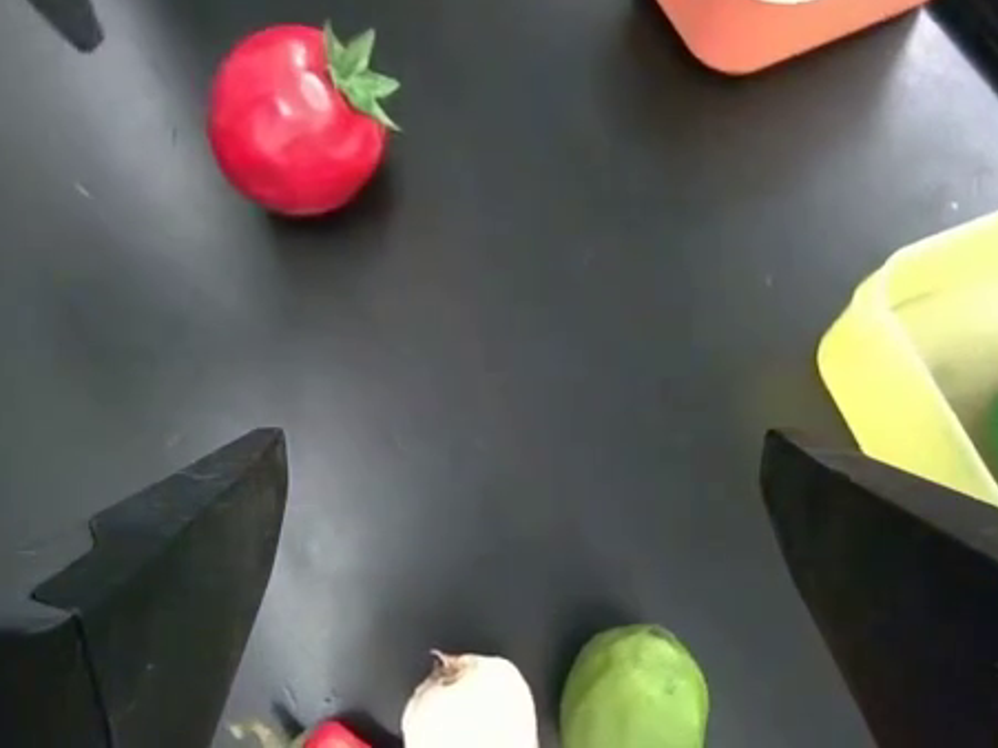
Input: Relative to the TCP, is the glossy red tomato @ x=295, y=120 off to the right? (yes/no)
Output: No.
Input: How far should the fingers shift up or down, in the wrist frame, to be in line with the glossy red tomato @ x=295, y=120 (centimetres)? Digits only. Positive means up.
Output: 4.1
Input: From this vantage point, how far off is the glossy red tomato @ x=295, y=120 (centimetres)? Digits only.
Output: 25.1
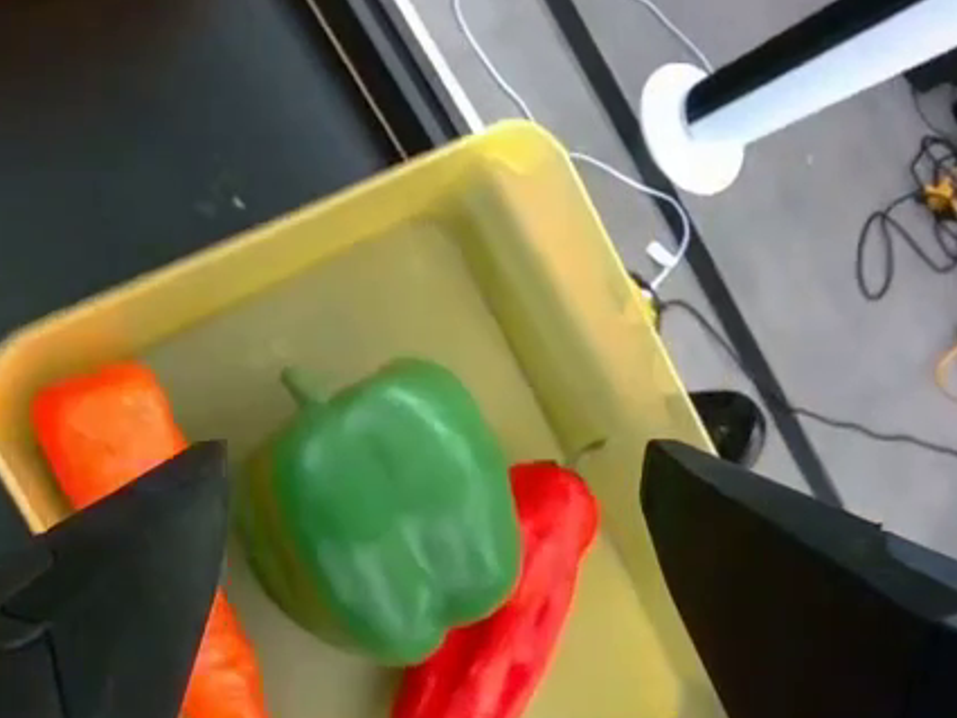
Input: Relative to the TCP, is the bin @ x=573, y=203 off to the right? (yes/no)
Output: Yes.
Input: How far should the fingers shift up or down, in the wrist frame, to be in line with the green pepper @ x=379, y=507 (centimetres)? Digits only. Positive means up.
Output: -4.7
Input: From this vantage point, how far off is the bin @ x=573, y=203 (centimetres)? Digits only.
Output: 23.9
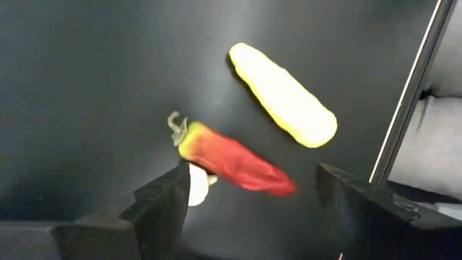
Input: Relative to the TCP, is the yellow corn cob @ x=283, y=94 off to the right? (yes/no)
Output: Yes.
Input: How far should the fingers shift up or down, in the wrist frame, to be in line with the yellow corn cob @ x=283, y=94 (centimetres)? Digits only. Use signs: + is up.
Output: 1.6
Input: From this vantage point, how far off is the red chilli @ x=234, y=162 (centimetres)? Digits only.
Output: 20.5
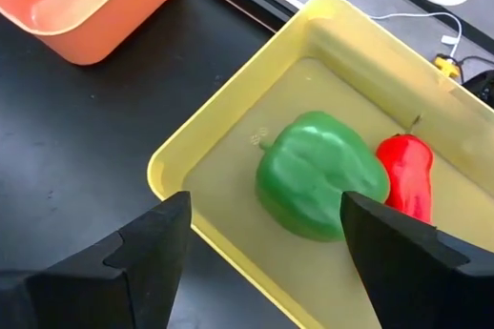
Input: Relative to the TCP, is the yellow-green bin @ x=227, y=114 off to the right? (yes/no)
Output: No.
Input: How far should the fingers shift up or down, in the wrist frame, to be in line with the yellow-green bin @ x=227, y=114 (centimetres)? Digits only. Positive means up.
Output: 0.3
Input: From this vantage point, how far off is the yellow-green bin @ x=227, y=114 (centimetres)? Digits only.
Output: 23.0
